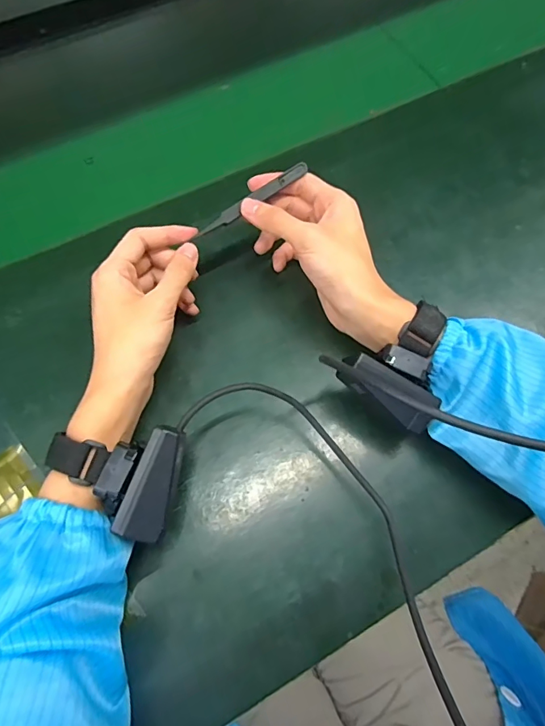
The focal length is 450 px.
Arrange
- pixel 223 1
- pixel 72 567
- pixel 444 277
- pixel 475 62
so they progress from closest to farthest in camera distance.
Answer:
1. pixel 72 567
2. pixel 444 277
3. pixel 475 62
4. pixel 223 1

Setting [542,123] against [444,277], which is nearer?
[444,277]

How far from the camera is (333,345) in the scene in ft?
1.229

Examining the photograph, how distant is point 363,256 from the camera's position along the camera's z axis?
1.084 ft

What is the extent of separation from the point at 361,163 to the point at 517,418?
28.1 cm

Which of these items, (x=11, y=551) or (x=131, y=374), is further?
(x=131, y=374)

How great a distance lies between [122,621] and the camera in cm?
29.9

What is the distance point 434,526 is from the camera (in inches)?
13.07

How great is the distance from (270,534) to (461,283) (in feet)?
0.896

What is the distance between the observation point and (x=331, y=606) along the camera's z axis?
308mm

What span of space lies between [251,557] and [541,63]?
0.611m

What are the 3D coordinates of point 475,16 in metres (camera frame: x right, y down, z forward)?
(0.425, -0.726, 0.935)

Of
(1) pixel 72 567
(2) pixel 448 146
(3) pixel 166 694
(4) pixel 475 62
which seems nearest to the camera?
(1) pixel 72 567

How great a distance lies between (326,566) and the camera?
1.036ft

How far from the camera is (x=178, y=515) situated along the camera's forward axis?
0.325m

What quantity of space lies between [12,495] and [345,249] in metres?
0.302

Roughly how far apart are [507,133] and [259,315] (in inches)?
13.30

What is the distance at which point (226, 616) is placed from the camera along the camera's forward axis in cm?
30.7

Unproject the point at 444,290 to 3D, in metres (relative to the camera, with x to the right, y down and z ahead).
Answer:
(0.153, -0.065, 0.399)

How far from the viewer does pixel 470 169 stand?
44.9cm

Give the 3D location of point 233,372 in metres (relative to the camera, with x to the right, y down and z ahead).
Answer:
(-0.032, 0.008, 0.367)

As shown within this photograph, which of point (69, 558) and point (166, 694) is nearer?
point (69, 558)

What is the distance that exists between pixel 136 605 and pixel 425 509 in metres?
0.217
